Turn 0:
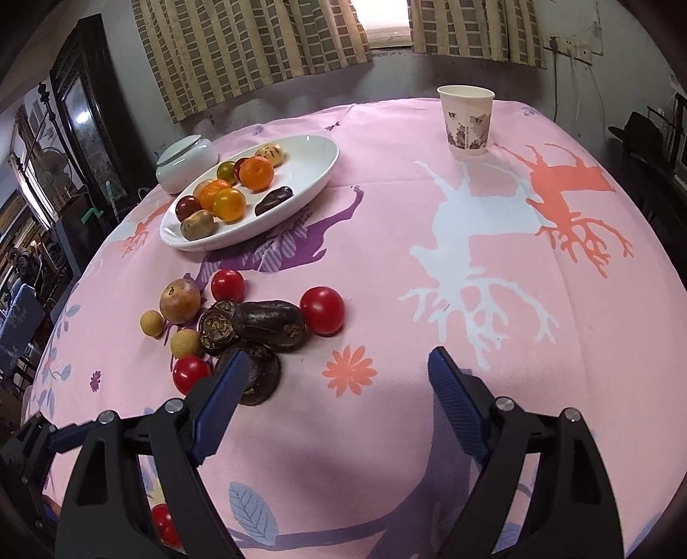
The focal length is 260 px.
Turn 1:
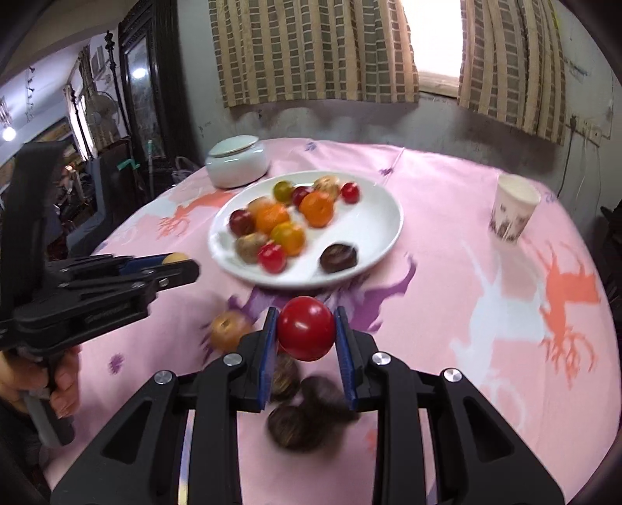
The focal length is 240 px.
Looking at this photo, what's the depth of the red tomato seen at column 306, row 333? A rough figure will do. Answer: 0.10 m.
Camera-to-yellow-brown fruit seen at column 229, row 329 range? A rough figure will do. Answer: 0.19 m.
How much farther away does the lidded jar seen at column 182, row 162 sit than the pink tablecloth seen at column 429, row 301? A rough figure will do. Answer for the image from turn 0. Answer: 0.23 m.
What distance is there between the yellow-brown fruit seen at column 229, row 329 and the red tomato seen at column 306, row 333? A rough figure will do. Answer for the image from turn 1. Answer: 0.12 m.
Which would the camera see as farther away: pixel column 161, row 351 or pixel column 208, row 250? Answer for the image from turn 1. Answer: Pixel column 208, row 250.
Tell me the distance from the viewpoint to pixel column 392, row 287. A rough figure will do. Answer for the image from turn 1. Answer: 0.24 m.
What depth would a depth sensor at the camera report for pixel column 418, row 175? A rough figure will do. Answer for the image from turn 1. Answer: 0.40 m.
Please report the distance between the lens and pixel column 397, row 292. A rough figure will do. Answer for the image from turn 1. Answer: 0.23 m.
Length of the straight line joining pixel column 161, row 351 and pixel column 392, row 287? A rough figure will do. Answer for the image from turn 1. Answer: 0.26 m.
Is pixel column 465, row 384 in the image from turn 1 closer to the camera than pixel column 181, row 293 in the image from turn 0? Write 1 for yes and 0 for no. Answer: 1
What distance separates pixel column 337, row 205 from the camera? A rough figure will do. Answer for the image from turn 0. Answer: 0.27 m.
